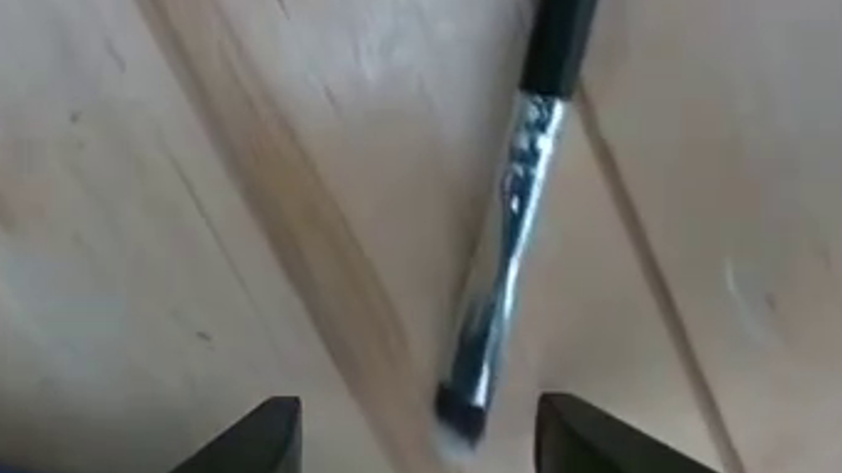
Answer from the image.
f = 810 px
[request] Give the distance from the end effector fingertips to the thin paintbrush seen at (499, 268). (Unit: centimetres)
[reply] about 2.5 centimetres
